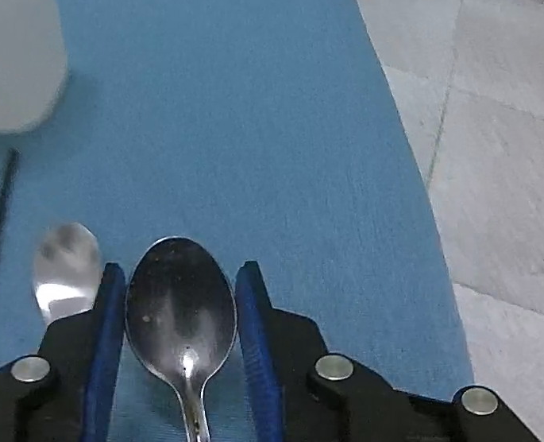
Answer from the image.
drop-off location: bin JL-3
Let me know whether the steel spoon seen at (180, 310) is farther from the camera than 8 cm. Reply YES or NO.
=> YES.
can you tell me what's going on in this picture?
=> a dark gripper with two fingers is reaching over a blue surface, with a shiny spoon between its fingers and what looks like another spoon to the left. there's a blurry white object in the top left corner, and pale tiles show along the right side.
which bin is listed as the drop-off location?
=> the drop-off location is bin JL-3.
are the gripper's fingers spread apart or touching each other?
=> they're spread apart, with a gap between them.
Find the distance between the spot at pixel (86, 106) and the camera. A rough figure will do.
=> 23 cm.
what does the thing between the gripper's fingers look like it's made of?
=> it looks like shiny metal, probably stainless steel.
